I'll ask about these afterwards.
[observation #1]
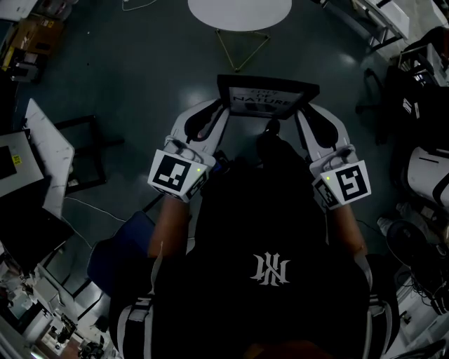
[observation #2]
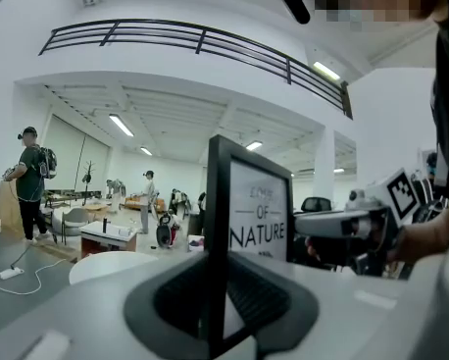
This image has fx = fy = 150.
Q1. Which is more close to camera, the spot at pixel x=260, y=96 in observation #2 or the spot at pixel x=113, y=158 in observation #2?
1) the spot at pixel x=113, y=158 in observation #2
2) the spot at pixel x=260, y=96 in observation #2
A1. 2

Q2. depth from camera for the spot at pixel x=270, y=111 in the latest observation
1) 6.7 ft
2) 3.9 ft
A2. 1

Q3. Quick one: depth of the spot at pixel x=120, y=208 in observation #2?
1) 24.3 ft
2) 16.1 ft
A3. 2

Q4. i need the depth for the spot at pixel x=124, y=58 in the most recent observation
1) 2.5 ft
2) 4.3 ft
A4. 2

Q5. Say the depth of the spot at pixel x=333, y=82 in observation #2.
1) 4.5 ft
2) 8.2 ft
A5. 2

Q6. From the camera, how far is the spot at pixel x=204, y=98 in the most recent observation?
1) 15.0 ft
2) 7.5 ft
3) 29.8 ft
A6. 2

